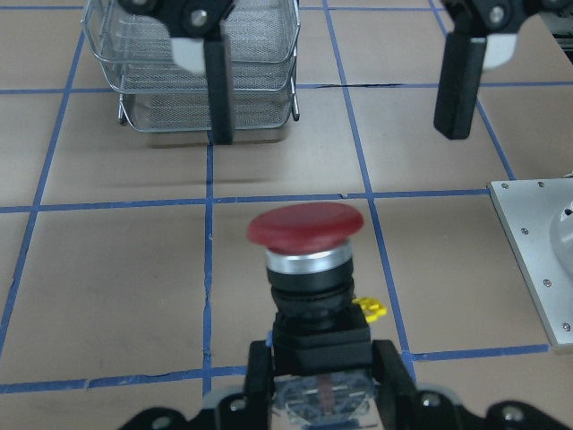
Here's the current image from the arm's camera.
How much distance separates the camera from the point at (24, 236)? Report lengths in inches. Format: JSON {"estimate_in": 21.8}
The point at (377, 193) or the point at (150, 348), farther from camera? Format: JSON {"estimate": "point at (377, 193)"}
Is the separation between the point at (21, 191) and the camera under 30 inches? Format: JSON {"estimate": true}
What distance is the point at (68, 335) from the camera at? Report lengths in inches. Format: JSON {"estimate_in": 19.3}
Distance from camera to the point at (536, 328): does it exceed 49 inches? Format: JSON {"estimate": false}
